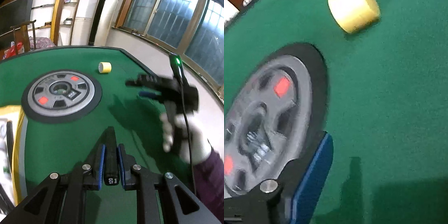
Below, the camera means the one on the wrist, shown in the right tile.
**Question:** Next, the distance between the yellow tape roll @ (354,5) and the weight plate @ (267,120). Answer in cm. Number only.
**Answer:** 14.9

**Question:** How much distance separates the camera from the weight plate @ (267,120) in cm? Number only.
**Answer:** 26.6

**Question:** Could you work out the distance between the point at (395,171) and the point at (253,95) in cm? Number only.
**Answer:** 23.1

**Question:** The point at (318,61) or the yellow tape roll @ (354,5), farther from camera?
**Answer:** point at (318,61)

